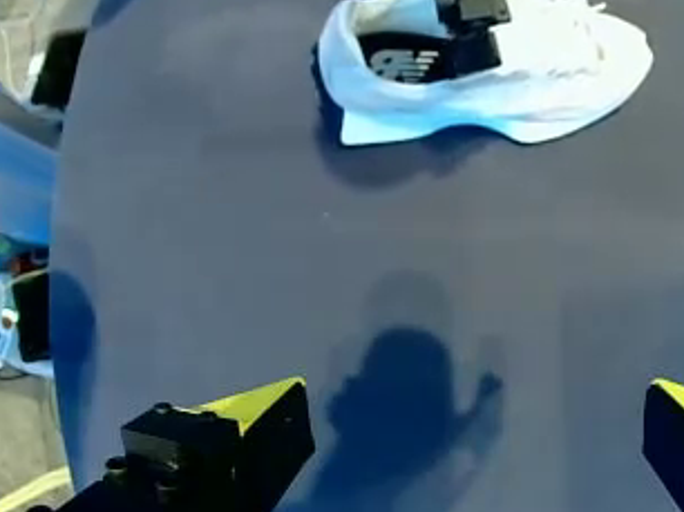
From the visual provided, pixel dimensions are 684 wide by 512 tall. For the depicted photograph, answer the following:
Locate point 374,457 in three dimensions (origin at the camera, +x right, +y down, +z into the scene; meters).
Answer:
(0.019, 0.167, 0.370)

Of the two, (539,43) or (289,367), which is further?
(289,367)

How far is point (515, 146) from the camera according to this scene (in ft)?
1.23

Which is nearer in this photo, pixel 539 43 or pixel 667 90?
pixel 539 43

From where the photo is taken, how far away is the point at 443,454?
0.36 meters

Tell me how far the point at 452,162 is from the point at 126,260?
31.6 cm

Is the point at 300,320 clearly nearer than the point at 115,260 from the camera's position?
Yes

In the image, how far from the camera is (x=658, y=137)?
355 millimetres

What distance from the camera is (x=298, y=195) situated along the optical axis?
1.312 feet

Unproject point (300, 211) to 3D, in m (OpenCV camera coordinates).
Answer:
(-0.036, -0.037, 0.398)

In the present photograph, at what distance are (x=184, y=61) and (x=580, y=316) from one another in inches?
17.51

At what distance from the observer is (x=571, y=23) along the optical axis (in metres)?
0.29

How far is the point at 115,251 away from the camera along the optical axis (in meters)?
0.42

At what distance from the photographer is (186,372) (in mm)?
400

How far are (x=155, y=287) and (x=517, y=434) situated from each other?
1.116 feet

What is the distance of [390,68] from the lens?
0.36m

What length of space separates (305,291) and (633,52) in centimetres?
34.2
